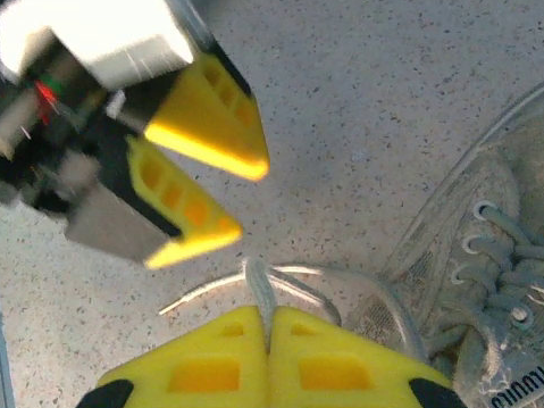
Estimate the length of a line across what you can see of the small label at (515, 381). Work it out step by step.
Real size ≈ 2.3 cm
Edges: (485, 400), (543, 365)
Size in pixels = √((543 - 485)² + (400 - 365)²) = 68 px
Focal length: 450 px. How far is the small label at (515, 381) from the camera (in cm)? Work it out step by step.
Depth = focal length · real size / size in pixels = 450 · 2.3 / 68 = 15.2 cm
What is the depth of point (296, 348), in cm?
7.2
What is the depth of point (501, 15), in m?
0.274
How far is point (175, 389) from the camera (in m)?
0.067
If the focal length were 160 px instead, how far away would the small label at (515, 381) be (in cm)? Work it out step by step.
Depth = focal length · real size / size in pixels = 160 · 2.3 / 68 = 5.4 cm
